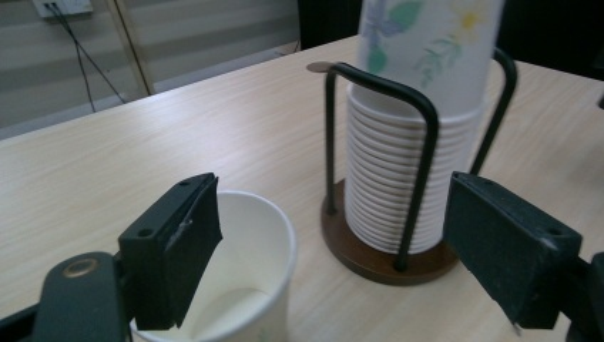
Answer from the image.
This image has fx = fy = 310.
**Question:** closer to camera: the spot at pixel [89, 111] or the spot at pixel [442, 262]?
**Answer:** The spot at pixel [442, 262]

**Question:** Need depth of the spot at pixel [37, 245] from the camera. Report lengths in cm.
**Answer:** 22.9 centimetres

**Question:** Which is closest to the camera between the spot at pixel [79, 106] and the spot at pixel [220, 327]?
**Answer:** The spot at pixel [220, 327]

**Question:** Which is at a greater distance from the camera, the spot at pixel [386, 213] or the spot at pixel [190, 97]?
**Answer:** The spot at pixel [190, 97]

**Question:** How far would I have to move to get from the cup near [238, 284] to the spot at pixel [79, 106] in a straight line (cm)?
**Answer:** 145.1 centimetres

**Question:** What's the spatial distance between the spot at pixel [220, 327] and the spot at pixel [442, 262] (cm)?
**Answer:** 14.3 centimetres

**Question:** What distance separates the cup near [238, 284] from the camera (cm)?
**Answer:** 19.7 centimetres

